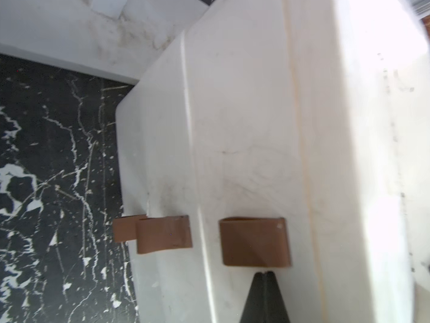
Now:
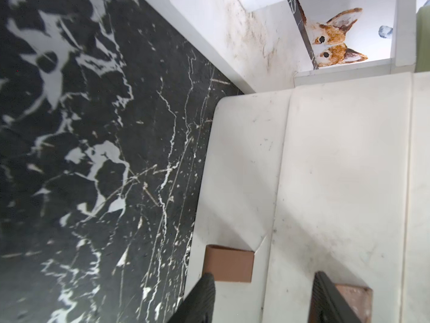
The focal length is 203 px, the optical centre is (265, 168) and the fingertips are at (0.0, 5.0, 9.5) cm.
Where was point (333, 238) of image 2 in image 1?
[170, 186]
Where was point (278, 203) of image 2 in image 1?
[146, 172]
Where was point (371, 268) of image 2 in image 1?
[185, 200]
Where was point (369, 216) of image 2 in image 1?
[179, 160]
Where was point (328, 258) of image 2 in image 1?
[170, 202]
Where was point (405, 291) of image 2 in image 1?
[202, 210]
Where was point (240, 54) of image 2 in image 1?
[121, 58]
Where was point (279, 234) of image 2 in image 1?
[150, 195]
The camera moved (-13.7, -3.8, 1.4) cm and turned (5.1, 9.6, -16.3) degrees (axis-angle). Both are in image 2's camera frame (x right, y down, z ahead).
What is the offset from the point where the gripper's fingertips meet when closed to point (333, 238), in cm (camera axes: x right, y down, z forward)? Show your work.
Match in image 1: (170, 186)
Lens distortion: small
Corrected for the turn = (170, 186) rotated by (-5.1, -9.6, 16.3) degrees = (120, 171)
Disparity in x = 120 − 333 = -213 px
Pixels from centre = 120 − 265 = -145 px
Depth = (focal length × move right − pixels from centre × move ahead) / disparity = (203 × (-13.7) − (-145) × 1.4) / (-213) = (-2781.1 − (-203)) / (-213) = -2578.1 / (-213) = 12.1 cm
Right of the camera ≈ 4.1 cm
Down from the camera ≈ 3.9 cm
Offset = (right, down, depth) − fingertips = (4.1, 3.9, 12.1) − (0.0, 5.0, 9.5) = (4.1, -1.1, 2.6) cm
Between the fingers? no
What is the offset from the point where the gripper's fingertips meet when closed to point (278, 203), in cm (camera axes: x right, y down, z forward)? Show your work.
Match in image 1: (146, 172)
Lens distortion: small
Corrected for the turn = (146, 172) rotated by (-5.1, -9.6, 16.3) degrees = (97, 149)
Disparity in x = 97 − 278 = -181 px
Pixels from centre = 97 − 265 = -168 px
Depth = (focal length × move right − pixels from centre × move ahead) / disparity = (203 × (-13.7) − (-168) × 1.4) / (-181) = (-2781.1 − (-235.2)) / (-181) = -2545.9 / (-181) = 14.1 cm
Right of the camera = (x − centre x) × depth / focal length = (278 − 265) × 14.1 / 203 = 0.9 cm
Down from the camera = (y − centre y) × depth / focal length = (203 − 168) × 14.1 / 203 = 2.4 cm
Offset = (right, down, depth) − fingertips = (0.9, 2.4, 14.1) − (0.0, 5.0, 9.5) = (0.9, -2.6, 4.6) cm
Between the fingers? no
